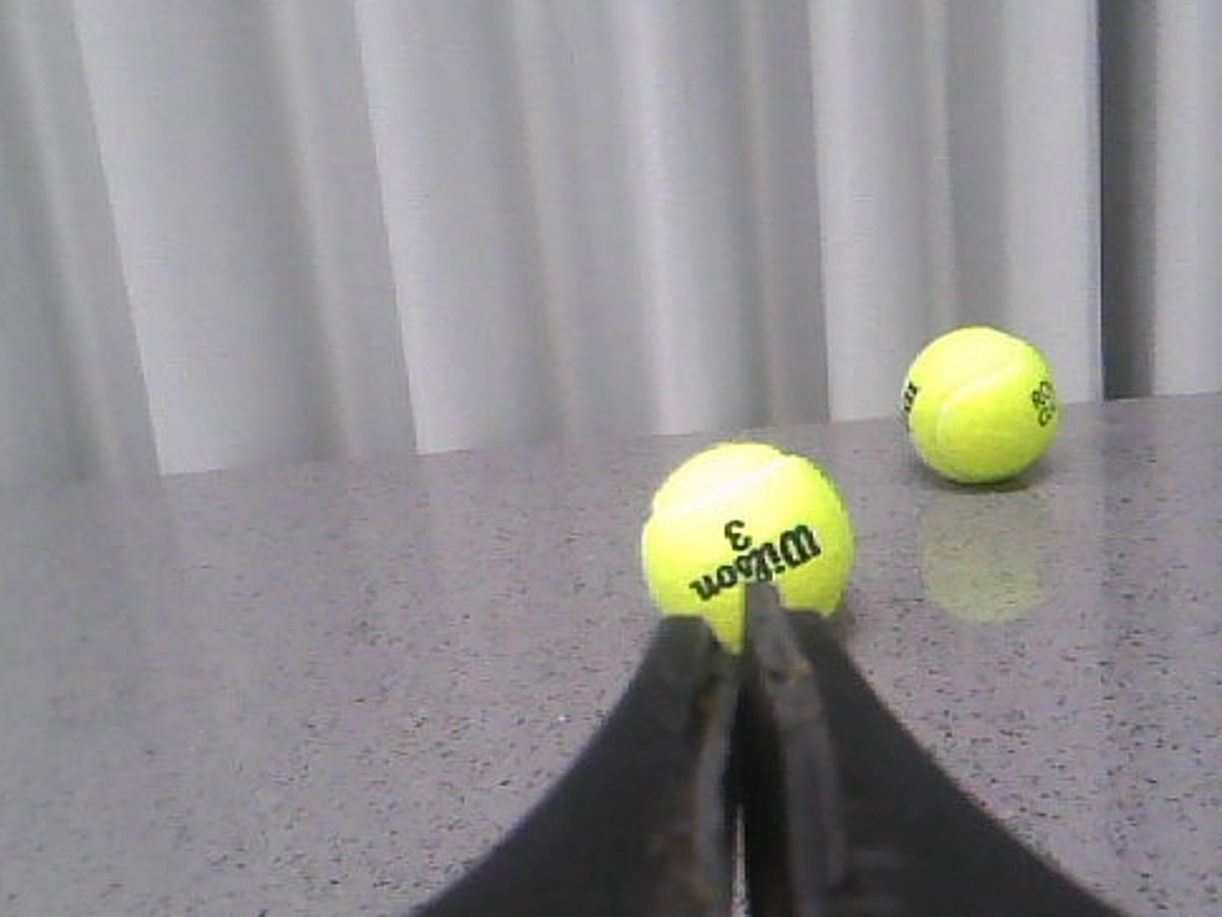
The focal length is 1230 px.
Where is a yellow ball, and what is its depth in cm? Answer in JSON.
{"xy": [975, 397], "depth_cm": 51.4}
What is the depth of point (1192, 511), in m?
0.487
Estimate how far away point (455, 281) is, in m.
0.662
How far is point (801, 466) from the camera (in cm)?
39.4
